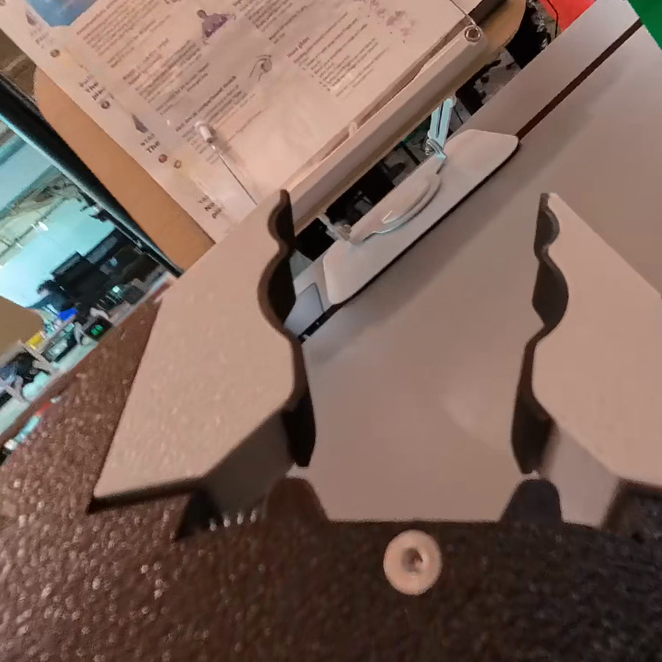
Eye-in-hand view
(1) Work out how far the surface at <275, 386> is from the camera's viewpoint.
(a) 8 cm
(b) 17 cm
Solution: (a)
(2) Work out how far the surface at <43, 104> is from the camera's viewpoint.
(a) 18 cm
(b) 75 cm
(c) 9 cm
(d) 37 cm
Solution: (d)
(3) Work out how far the surface at <591, 423> is from the camera's viewpoint.
(a) 7 cm
(b) 2 cm
(c) 4 cm
(d) 11 cm
Solution: (a)
(4) Work out how far the surface at <43, 64> is from the camera's viewpoint.
(a) 72 cm
(b) 36 cm
Solution: (b)
(5) Work out how far the surface at <102, 549> is from the camera's viewpoint.
(a) 3 cm
(b) 7 cm
Solution: (b)
(6) Work out how far the surface at <131, 34> is from the camera's viewpoint.
(a) 24 cm
(b) 35 cm
(c) 51 cm
Solution: (b)
(7) Measure how far the surface at <102, 549> and the surface at <236, 444> are from each other. Round it.
Solution: 2 cm
